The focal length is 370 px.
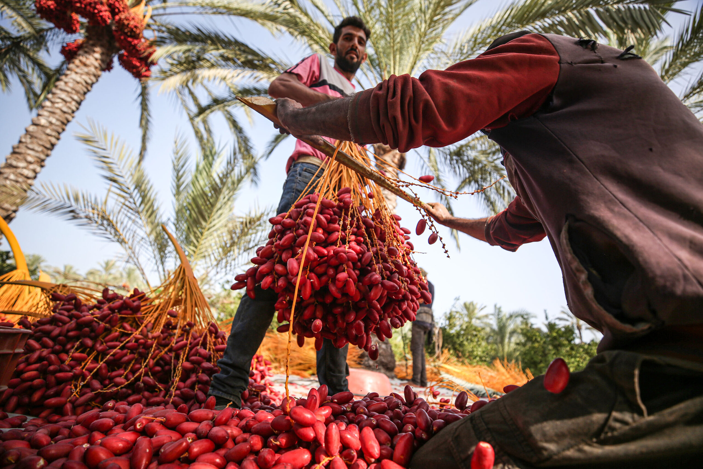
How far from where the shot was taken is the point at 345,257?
121 cm

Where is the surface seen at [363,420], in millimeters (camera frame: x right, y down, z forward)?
(32, 504, 1014)

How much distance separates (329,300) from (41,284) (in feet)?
6.69

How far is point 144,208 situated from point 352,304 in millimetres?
5314

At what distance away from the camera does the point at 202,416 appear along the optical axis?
39.7 inches

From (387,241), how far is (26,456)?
1168mm

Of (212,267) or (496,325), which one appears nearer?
(212,267)

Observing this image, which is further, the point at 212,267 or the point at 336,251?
the point at 212,267

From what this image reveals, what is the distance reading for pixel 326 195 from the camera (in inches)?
60.6

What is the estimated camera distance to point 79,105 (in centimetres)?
558

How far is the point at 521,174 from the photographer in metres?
1.10

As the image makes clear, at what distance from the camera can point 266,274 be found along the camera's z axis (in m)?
1.31

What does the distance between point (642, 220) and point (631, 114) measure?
29cm

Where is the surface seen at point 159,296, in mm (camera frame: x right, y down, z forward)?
(-1154, 369, 2250)

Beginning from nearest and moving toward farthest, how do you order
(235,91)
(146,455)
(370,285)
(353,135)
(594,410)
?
(594,410) < (146,455) < (353,135) < (370,285) < (235,91)

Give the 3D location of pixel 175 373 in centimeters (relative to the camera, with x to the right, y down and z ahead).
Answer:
(-86, 68, 183)

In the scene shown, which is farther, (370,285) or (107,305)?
(107,305)

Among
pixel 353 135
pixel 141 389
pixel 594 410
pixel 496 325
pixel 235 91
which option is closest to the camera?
pixel 594 410

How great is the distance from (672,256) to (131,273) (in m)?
22.1

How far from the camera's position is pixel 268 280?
49.6 inches

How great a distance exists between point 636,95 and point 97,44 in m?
7.29

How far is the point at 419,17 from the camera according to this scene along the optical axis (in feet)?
17.2

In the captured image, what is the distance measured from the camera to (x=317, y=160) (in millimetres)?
1930
